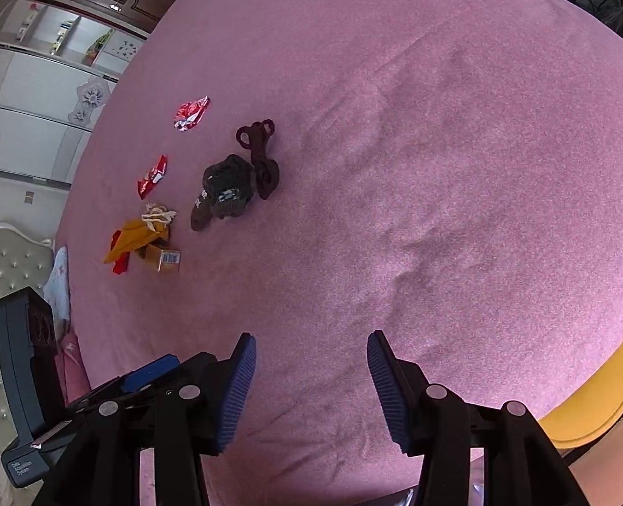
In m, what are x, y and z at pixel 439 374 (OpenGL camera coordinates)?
(0.097, -0.090, -0.182)

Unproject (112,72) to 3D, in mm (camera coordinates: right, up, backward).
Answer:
(-1711, 1603, -1604)

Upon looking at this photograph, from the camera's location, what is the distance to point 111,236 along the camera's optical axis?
0.62 metres

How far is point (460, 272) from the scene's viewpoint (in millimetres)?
184

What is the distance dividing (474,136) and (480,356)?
16.9cm

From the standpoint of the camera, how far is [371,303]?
225mm

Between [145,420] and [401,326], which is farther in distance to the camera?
[401,326]

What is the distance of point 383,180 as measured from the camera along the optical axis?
23.0 centimetres

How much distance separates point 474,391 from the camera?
0.17 metres

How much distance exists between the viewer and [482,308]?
171mm

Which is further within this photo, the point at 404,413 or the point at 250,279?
the point at 250,279

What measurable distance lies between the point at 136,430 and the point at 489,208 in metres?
0.23

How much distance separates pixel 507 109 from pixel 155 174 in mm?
531

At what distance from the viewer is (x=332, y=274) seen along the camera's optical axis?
9.82 inches

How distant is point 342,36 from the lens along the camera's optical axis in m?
0.27

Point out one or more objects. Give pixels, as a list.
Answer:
- yellow bin (596, 400)

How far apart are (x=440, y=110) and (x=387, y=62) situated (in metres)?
0.09

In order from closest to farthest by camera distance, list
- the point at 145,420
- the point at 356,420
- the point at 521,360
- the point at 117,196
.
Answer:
the point at 145,420
the point at 521,360
the point at 356,420
the point at 117,196
